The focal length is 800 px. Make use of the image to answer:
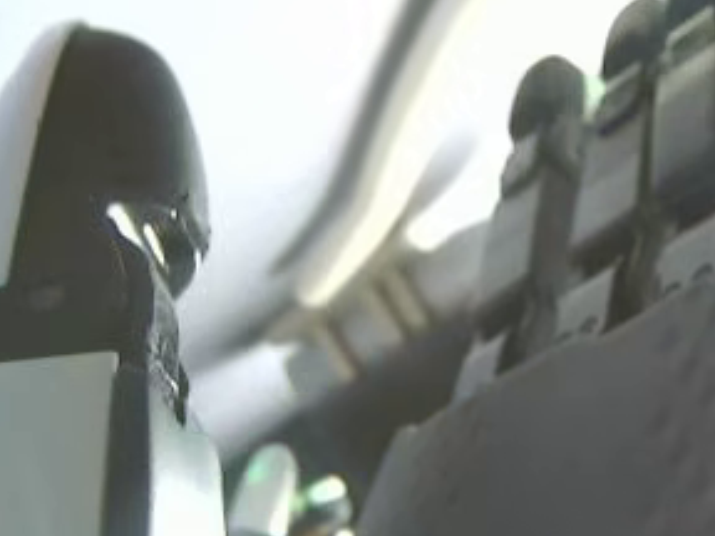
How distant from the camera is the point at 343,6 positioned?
237mm

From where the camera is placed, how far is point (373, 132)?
0.318m

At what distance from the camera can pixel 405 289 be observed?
475 mm

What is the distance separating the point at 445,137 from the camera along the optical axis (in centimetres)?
36.2

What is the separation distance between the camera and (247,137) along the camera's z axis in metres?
0.286

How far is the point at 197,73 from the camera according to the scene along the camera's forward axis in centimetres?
24.0

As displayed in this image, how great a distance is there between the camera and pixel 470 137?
0.375m

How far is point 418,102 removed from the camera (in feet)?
0.942
